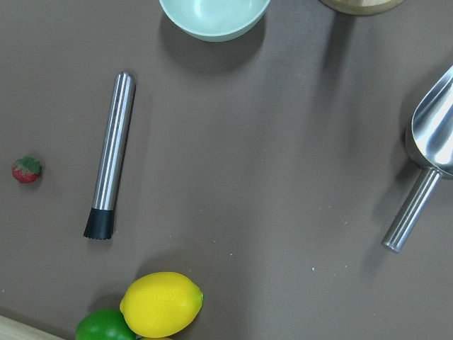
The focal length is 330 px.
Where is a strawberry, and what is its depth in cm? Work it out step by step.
Pixel: (26, 171)
Endpoints: (27, 156), (27, 183)
Apparent span = 183 - 156 = 27 px
Real span: about 3.4 cm
Depth = focal length * real span / apparent span = 330 * 3.4 / 27 = 41.6 cm
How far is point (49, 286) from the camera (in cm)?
41.3
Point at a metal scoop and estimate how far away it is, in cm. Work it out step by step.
Pixel: (432, 142)
Endpoints: (414, 225), (447, 70)
Apparent span = sqrt((447 - 414)^2 + (225 - 70)^2) = 158 px
Real span: about 17.4 cm
Depth = focal length * real span / apparent span = 330 * 17.4 / 158 = 36.3 cm
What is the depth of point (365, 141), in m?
0.384
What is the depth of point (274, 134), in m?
0.397
